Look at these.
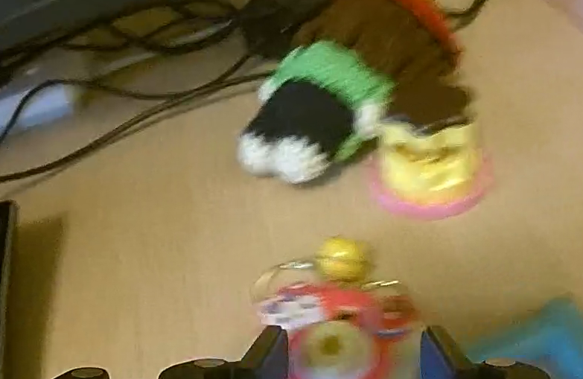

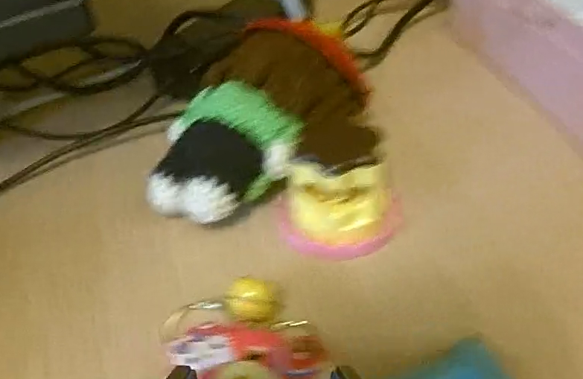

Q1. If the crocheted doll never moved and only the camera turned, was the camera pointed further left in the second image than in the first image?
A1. no

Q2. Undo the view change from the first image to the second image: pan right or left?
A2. left

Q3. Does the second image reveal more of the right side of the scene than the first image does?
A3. yes

